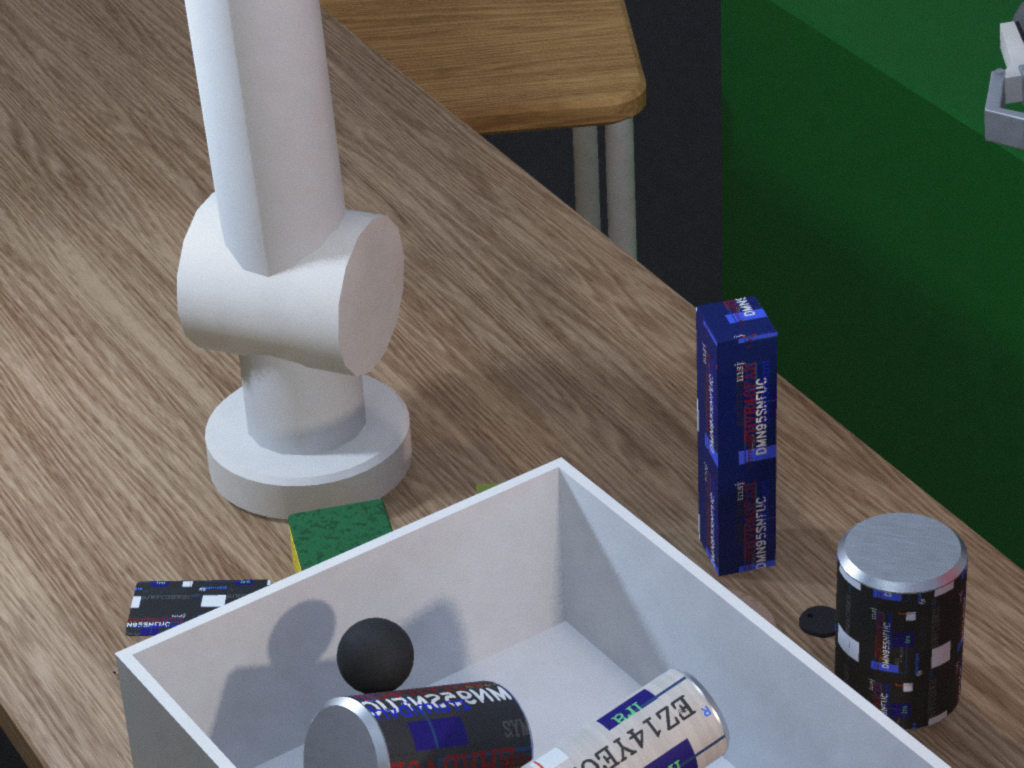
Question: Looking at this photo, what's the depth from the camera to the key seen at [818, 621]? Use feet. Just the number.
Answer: 5.6

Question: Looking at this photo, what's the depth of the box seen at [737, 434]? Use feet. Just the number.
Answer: 5.6

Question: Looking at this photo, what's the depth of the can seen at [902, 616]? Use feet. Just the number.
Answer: 5.2

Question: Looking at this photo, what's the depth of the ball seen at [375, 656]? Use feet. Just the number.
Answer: 5.0

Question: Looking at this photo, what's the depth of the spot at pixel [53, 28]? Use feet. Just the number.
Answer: 8.0

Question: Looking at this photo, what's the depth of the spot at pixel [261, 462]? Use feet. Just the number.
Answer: 6.0

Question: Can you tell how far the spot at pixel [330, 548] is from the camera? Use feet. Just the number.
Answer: 5.7

